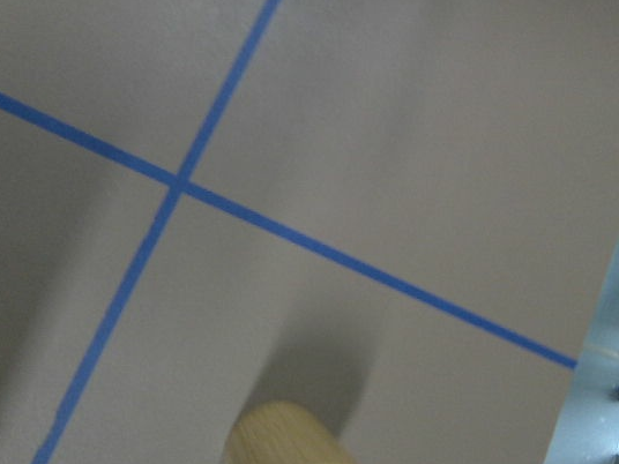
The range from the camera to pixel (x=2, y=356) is 369 millimeters.
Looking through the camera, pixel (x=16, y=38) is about 373 millimeters away.
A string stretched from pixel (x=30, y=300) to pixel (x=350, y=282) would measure 235 millimeters.
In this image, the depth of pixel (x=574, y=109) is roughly 510 millimeters.
